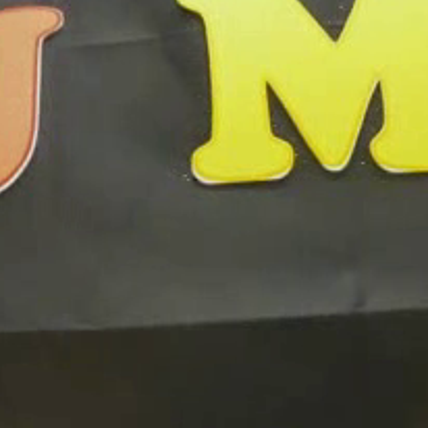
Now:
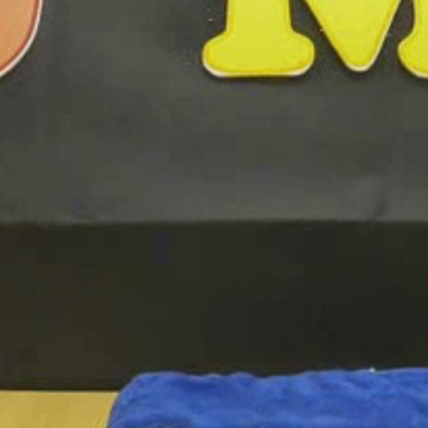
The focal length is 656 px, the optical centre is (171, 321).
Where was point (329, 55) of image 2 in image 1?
[307, 157]
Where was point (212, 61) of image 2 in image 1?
[200, 169]
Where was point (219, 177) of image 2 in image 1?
[212, 278]
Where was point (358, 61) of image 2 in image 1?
[334, 161]
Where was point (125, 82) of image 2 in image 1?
[120, 190]
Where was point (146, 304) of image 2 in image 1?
[153, 396]
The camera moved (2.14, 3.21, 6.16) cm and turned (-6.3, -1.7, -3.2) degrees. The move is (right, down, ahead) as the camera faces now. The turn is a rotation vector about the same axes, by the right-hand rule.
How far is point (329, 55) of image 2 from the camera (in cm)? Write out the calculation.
Match in image 1: (307, 157)
Lens distortion: too large to triangulate
Estimated depth ≈ 57.9 cm
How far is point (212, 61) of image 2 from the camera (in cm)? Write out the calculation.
Match in image 1: (200, 169)
Lens distortion: too large to triangulate
Estimated depth ≈ 59.3 cm
